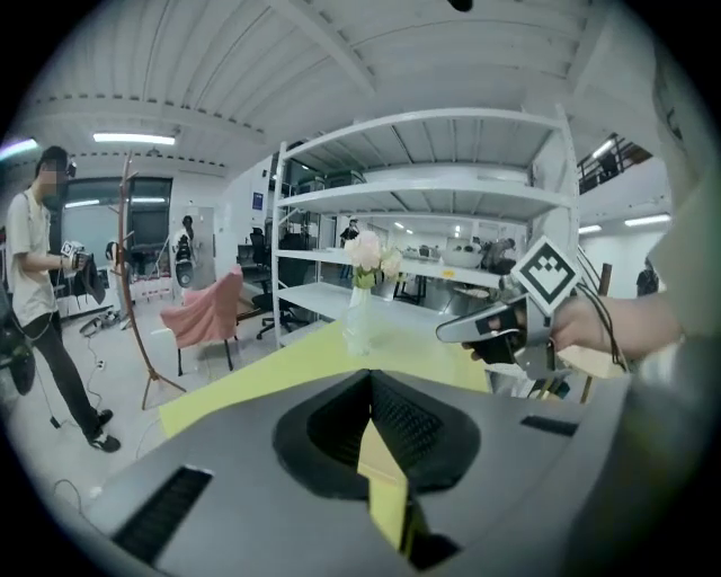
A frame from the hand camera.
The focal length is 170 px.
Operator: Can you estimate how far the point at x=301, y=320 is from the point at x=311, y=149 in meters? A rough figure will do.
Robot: 1.9 m
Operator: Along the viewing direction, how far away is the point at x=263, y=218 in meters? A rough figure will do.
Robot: 4.2 m
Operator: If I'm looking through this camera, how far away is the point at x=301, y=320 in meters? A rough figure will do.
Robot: 2.2 m
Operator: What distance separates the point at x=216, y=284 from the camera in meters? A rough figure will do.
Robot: 1.1 m
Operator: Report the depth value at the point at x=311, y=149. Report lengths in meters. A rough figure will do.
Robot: 1.1 m
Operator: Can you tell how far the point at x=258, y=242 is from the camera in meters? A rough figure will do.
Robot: 3.7 m
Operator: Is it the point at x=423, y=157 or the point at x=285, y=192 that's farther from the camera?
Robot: the point at x=285, y=192
